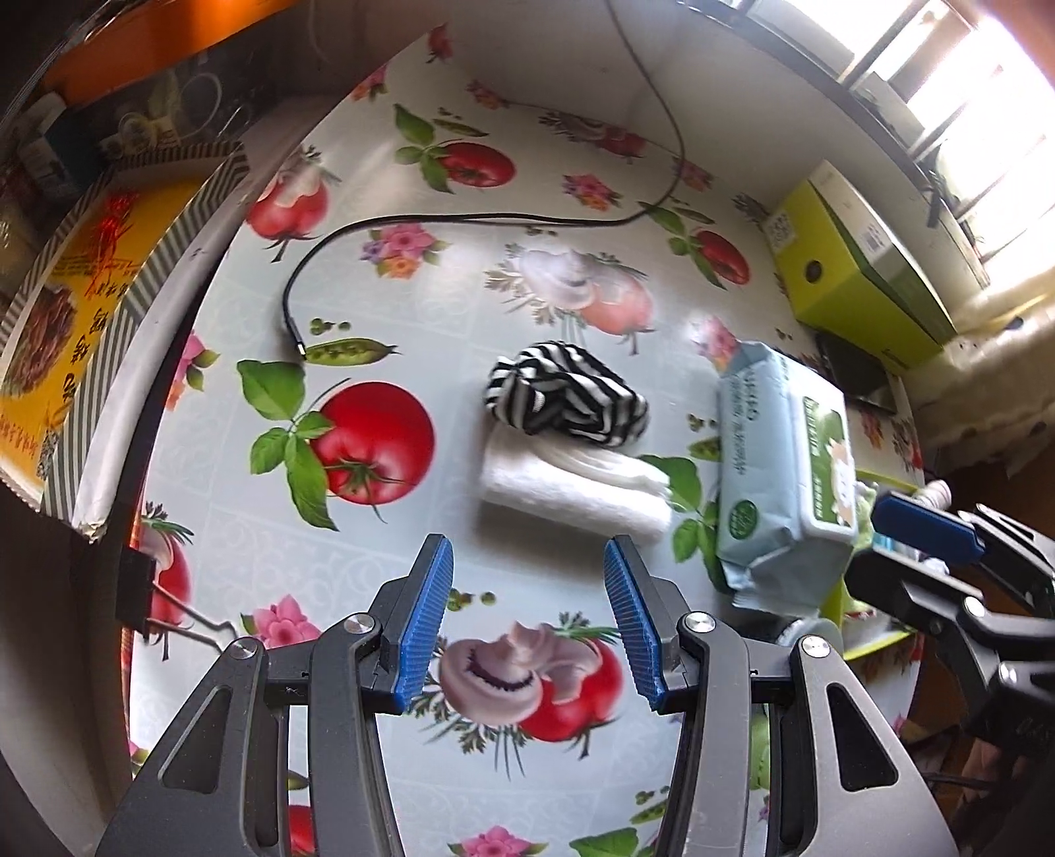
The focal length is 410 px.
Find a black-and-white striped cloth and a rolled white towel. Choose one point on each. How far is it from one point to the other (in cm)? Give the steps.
Black-and-white striped cloth: at (566, 391), depth: about 19.3 cm
Rolled white towel: at (573, 485), depth: about 19.9 cm
Difference across the image: about 4.6 cm
Depth difference = 19.9 - 19.3 = 0.6 cm
Straight-line distance = sqrt(difference across the image^2 + depth difference^2) = sqrt(4.6^2 + 0.6^2) = 4.6 cm
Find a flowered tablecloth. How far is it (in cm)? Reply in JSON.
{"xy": [369, 554], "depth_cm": 18.7}
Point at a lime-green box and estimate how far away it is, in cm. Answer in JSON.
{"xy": [850, 264], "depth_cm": 25.8}
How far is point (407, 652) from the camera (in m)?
0.072
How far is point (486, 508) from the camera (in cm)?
20.8
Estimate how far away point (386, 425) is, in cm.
20.7
